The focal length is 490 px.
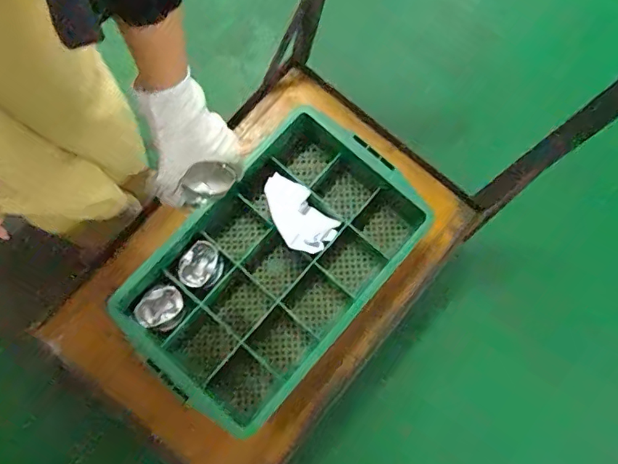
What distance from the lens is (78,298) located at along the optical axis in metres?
0.998

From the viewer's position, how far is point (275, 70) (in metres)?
1.044

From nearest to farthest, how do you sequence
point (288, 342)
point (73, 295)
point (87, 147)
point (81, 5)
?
point (81, 5)
point (87, 147)
point (288, 342)
point (73, 295)

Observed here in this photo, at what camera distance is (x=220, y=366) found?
877mm

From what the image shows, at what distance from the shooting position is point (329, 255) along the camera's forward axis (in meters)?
0.935

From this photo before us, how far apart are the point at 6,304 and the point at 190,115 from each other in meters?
0.698

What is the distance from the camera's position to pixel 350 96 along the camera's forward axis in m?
1.048

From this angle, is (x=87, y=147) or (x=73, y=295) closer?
(x=87, y=147)

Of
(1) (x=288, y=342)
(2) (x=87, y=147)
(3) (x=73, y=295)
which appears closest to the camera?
(2) (x=87, y=147)

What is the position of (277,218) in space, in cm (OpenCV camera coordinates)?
(-5.6, -2.3, 86.4)

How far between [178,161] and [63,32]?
0.155 metres

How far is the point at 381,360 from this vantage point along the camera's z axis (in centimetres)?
108.4

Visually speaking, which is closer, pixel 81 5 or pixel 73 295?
pixel 81 5

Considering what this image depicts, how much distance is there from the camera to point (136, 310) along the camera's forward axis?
85.8 centimetres

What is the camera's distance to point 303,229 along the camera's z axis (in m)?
0.882

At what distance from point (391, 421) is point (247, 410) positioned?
1.097ft

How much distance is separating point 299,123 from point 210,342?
0.458m

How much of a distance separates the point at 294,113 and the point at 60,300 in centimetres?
60.5

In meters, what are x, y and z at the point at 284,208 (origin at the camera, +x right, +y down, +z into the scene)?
(-0.043, -0.042, 0.881)

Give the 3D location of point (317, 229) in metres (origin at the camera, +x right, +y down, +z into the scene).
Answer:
(0.014, -0.004, 0.896)

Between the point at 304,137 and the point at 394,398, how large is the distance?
575 millimetres

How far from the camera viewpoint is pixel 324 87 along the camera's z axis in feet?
3.412
